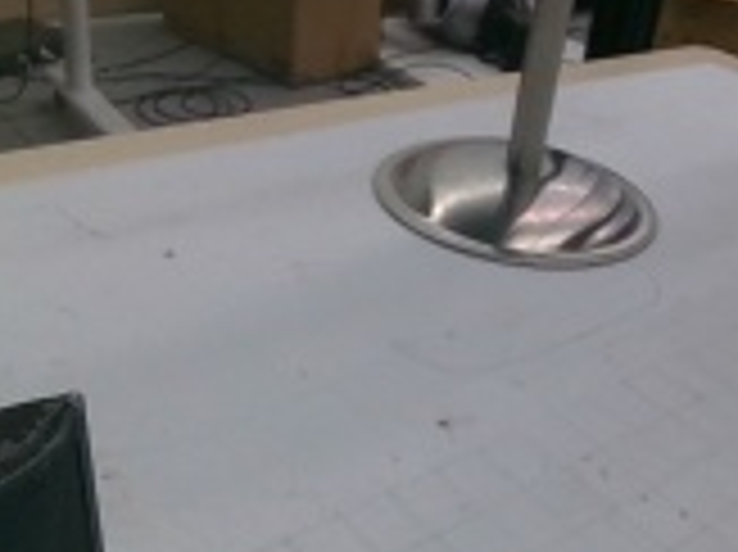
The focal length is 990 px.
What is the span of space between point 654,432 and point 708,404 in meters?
0.034

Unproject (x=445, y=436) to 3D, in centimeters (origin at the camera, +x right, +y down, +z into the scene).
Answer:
(2.8, 5.7, 34.4)

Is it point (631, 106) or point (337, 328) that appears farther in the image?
point (631, 106)

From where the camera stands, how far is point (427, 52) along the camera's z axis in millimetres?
2683

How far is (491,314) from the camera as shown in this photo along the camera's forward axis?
0.421m

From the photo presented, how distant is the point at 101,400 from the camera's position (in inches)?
13.71

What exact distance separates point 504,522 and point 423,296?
14.0 cm

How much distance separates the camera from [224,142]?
1.815 feet

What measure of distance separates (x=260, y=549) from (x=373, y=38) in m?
2.355

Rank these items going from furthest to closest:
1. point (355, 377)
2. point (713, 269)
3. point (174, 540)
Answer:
1. point (713, 269)
2. point (355, 377)
3. point (174, 540)

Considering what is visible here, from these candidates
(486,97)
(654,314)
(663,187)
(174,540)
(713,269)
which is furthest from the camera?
(486,97)

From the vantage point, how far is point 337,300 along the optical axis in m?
0.420

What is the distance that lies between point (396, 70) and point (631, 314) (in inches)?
86.21

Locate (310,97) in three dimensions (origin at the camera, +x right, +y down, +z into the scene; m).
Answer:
(-0.131, -0.415, 2.404)

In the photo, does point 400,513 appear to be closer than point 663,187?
Yes

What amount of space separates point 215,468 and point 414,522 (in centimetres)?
6.7

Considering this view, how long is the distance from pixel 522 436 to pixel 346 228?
16.7 cm

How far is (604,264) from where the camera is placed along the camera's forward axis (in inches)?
18.53

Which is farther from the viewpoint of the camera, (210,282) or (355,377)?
(210,282)

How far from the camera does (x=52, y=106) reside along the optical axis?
222.8cm

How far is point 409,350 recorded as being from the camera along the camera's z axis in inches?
15.38

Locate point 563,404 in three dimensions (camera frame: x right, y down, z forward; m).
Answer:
(0.075, 0.049, 0.368)

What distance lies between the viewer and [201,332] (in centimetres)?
39.1
